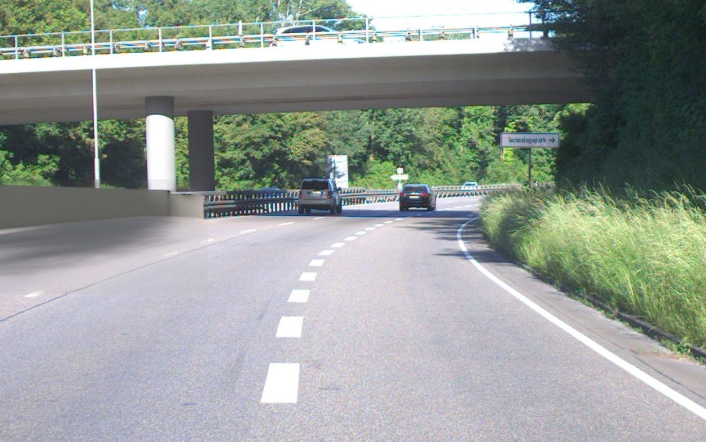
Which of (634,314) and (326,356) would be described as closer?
(326,356)

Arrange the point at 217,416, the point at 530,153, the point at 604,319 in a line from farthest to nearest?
the point at 530,153 > the point at 604,319 > the point at 217,416

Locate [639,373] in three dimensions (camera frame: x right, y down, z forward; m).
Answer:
(2.33, 1.23, 15.90)

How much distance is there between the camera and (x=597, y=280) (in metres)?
27.4

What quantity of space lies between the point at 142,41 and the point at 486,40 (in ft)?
47.4

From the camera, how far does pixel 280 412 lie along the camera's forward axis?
13.1 metres

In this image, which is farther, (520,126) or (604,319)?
(520,126)

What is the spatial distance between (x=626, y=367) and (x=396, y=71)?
6192 cm

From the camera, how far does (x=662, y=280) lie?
21.7m

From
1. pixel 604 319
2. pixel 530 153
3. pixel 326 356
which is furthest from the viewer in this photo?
pixel 530 153

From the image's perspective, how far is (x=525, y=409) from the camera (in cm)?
1336

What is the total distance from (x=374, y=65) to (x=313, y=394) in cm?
6449

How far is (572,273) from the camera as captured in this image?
31128 millimetres

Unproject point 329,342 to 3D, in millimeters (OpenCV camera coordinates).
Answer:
(-221, 1149, 18689)

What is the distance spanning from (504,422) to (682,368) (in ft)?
14.3

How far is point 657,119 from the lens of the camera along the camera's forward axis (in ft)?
193

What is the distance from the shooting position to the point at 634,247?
25.0 m

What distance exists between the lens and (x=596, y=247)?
88.9ft

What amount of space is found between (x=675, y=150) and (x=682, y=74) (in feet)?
14.4

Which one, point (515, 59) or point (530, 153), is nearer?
point (530, 153)

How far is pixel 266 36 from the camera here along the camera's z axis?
7816cm

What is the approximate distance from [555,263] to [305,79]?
47.1m

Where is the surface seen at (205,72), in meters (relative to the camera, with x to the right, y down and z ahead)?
(-6.03, -6.00, 79.90)
